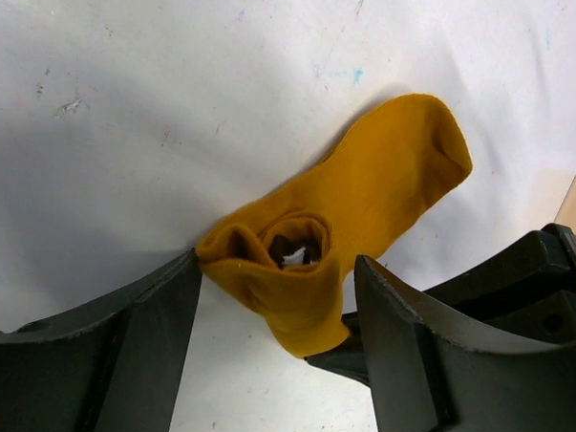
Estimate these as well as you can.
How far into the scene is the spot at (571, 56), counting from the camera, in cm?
37.0 centimetres
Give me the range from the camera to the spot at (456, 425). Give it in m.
0.063 metres
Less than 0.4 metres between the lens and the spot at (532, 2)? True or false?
True
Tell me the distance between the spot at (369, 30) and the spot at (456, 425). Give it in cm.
17.0 centimetres
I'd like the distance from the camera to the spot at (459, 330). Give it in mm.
74 millimetres
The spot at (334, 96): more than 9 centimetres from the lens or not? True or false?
True
